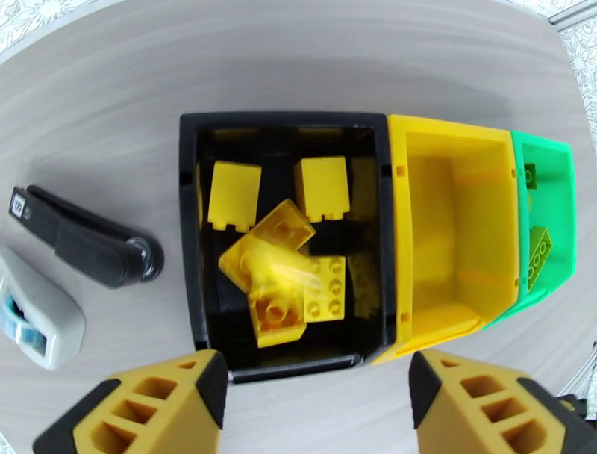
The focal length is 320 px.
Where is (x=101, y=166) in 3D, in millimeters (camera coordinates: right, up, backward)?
(-163, 42, -201)

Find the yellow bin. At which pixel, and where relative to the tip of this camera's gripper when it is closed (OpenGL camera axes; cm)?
(448, 224), offset (12.9, 4.4, -18.5)

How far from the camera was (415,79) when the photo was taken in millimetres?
271

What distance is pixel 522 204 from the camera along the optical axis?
20.6 centimetres

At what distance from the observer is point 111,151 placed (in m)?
0.203

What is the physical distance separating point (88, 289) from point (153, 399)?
20.1cm

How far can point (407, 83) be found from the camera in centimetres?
26.9

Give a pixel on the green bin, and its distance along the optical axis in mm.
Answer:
[554, 186], 256 mm

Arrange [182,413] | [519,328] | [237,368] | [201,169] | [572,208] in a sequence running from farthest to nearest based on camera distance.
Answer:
[519,328], [572,208], [237,368], [201,169], [182,413]

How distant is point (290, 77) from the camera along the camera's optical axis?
240 millimetres

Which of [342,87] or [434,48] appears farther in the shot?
[434,48]

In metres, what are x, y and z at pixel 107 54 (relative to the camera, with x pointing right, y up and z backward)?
(-0.175, 0.144, -0.198)

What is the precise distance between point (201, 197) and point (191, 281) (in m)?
0.047

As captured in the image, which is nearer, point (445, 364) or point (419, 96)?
point (445, 364)

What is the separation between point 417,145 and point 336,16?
151mm

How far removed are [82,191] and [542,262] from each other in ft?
1.443

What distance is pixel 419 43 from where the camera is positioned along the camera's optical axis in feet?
0.900

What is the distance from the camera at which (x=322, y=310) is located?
0.222 m

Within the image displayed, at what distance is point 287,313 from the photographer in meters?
0.203

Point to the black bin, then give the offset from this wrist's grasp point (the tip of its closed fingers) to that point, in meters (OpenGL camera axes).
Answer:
(189, 224), offset (-0.063, 0.046, -0.062)
